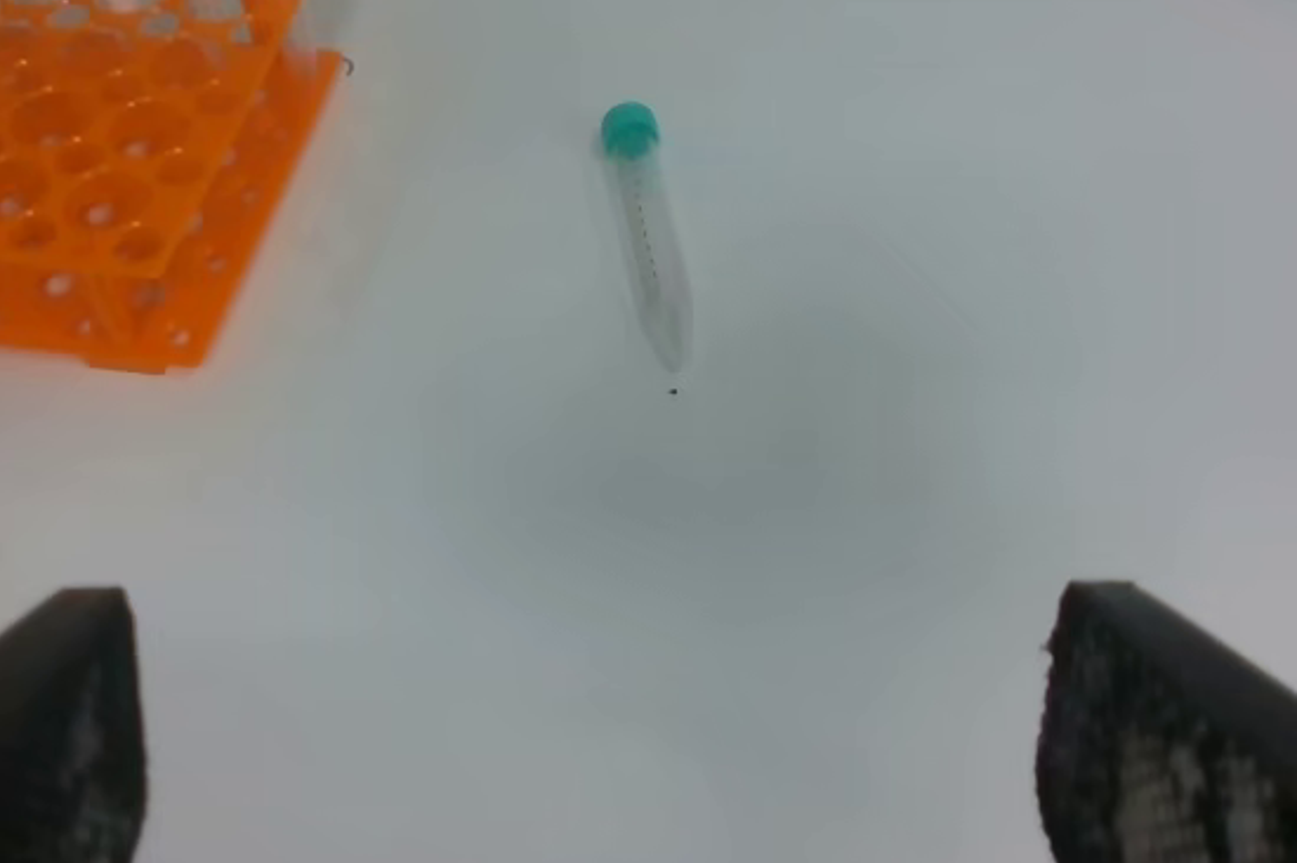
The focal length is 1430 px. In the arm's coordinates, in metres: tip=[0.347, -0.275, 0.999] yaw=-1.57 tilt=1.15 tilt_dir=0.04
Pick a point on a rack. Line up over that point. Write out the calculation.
Rack: at (12, 175)
Where the gripper would land: below the picture
Error right in the picture ~ -0.173 m
Error up in the picture ~ 0.279 m
Picture right, in the arm's axes = (cos(yaw), sin(yaw)) = (cos(-1.57), sin(-1.57)) = (0.001, -1.000)
Picture up, in the arm's axes = (-sin(yaw), cos(yaw)) = (1.000, 0.001)
Move = error right * picture right + error up * picture up = -0.173 * (0.001, -1.000) + 0.279 * (1.000, 0.001) = (0.279, 0.173) m
Goal = tip + move = (0.347, -0.275) + (0.279, 0.173) = (0.626, -0.102) m
Length of the move = sqrt(0.279**2 + 0.173**2) = 0.328 m
Lined up already (within 0.02 m)? 0.328 >= 0.02, so no
